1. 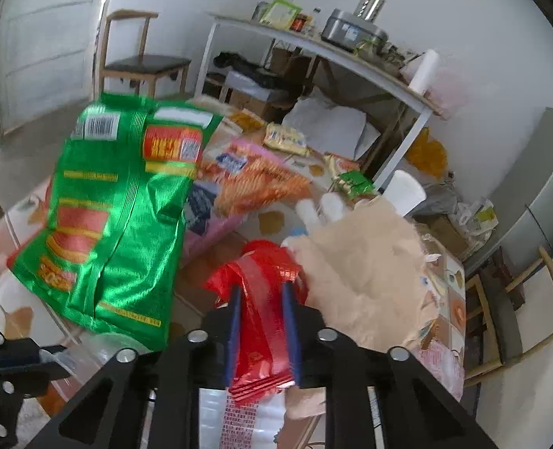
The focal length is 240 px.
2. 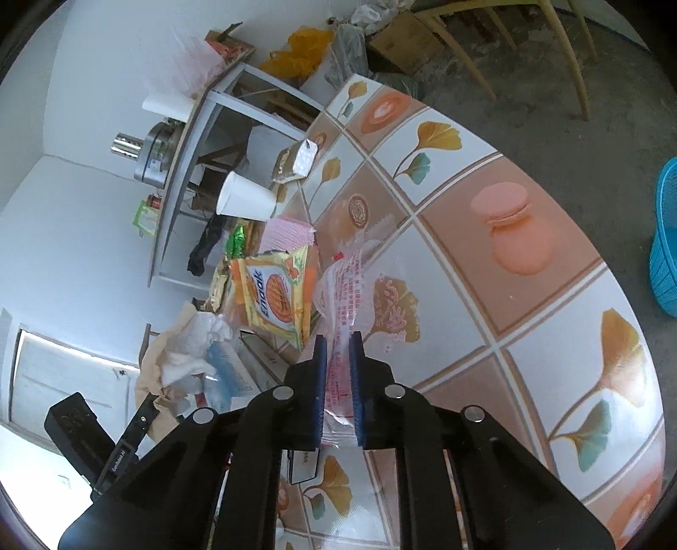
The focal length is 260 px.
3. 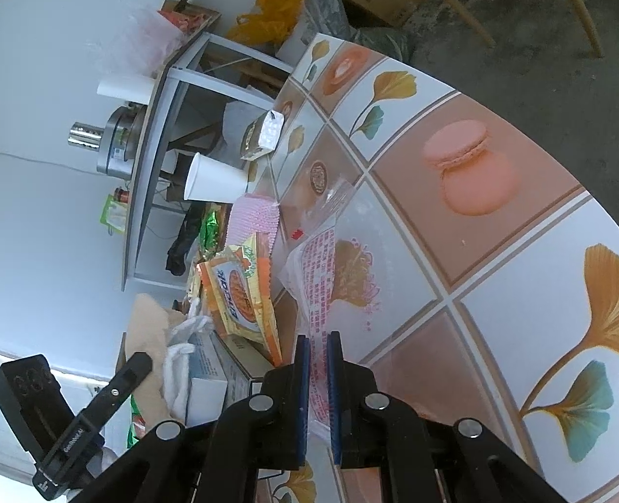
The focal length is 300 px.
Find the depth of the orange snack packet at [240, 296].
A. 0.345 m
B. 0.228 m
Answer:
B. 0.228 m
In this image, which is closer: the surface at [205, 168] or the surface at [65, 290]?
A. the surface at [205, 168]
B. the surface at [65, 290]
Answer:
A. the surface at [205, 168]
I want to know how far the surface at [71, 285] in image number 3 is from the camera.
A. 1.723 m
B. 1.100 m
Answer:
A. 1.723 m
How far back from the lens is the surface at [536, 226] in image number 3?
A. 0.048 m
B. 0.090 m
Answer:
B. 0.090 m
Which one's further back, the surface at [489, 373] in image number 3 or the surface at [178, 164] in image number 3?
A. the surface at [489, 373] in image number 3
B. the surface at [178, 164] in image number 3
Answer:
B. the surface at [178, 164] in image number 3
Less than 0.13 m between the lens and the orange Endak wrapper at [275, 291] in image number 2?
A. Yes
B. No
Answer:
B. No
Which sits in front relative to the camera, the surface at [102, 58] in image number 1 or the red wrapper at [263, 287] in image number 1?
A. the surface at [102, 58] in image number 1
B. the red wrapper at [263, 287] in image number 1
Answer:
B. the red wrapper at [263, 287] in image number 1
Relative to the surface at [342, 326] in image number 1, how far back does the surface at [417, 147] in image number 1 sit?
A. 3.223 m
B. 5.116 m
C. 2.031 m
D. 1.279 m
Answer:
D. 1.279 m
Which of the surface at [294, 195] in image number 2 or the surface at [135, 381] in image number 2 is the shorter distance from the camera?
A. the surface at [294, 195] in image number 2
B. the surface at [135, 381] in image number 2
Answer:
A. the surface at [294, 195] in image number 2
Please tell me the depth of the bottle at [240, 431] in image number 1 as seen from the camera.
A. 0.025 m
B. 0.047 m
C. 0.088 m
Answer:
C. 0.088 m
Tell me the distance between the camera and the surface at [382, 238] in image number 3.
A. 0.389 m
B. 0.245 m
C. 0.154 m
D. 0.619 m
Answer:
C. 0.154 m
